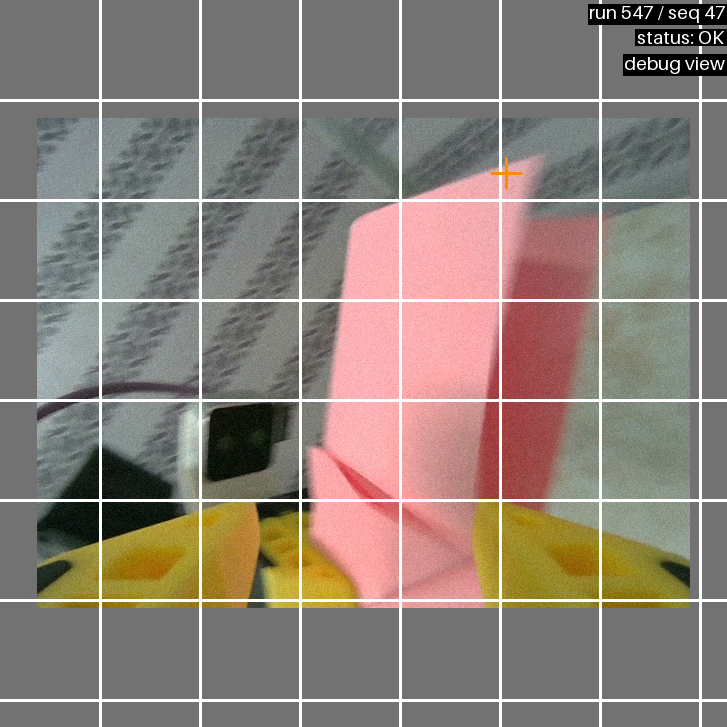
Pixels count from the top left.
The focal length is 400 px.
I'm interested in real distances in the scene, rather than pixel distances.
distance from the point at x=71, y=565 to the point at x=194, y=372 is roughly 27.1 inches
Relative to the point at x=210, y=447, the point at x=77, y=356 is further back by 17.6 inches.
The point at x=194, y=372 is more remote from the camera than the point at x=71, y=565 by 25.3 inches.
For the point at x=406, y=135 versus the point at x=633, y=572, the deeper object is the point at x=406, y=135.
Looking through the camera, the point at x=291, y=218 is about 29.2 inches away.
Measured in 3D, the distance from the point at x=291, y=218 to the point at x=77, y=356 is 16.8 inches.
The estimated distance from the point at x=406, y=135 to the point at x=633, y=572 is 31.1 inches.
